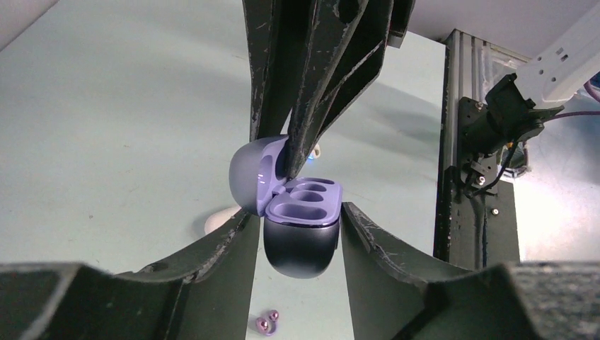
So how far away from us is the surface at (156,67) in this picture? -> Close to 49.2 centimetres.
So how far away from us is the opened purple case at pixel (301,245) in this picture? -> Close to 10.6 centimetres.
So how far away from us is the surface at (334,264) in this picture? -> Close to 41.1 centimetres.
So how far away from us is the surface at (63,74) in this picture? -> Close to 45.3 centimetres.
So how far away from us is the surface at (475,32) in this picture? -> Close to 69.3 centimetres.
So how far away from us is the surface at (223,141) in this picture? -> Close to 45.8 centimetres.
